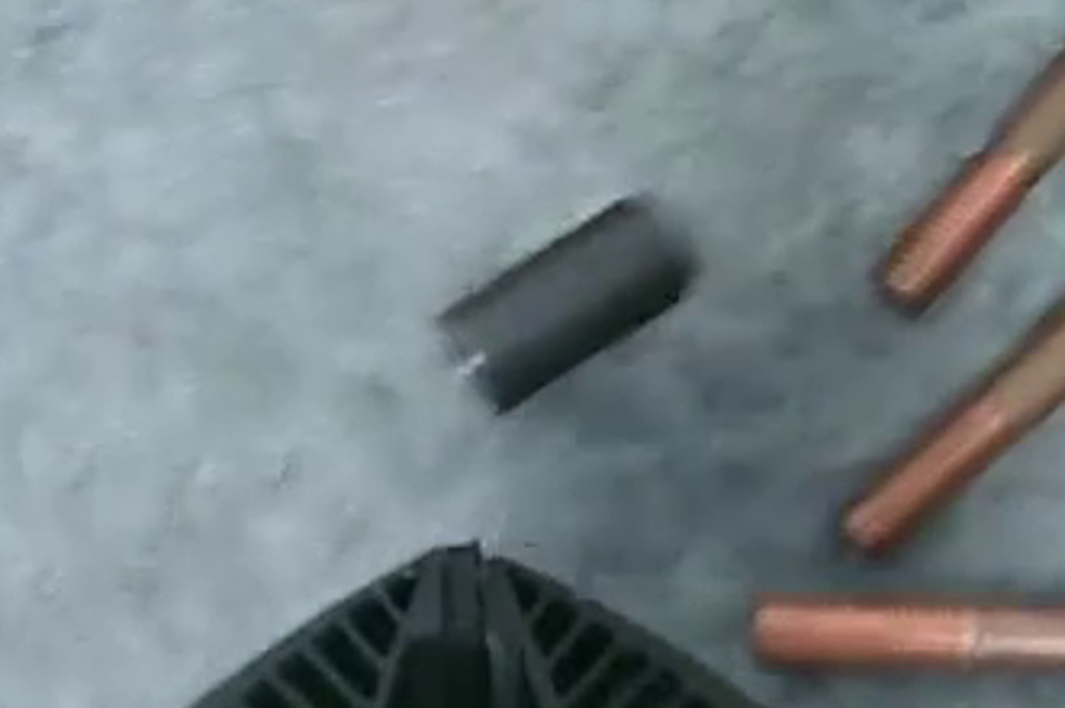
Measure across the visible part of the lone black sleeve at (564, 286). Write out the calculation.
Physical size: about 1.7 cm
Edges: (541, 250), (603, 348)
Apparent size = sqrt((603 - 541)^2 + (348 - 250)^2) = 116 px
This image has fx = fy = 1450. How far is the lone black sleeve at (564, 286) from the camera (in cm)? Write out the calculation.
Depth = focal length * physical size / apparent size = 1450 * 1.7 / 116 = 21.2 cm
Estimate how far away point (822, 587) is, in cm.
20.8
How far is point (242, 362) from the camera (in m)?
0.23
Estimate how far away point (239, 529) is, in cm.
21.9
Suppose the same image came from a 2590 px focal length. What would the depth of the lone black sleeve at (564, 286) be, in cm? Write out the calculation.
Depth = focal length * physical size / apparent size = 2590 * 1.7 / 116 = 38.0 cm
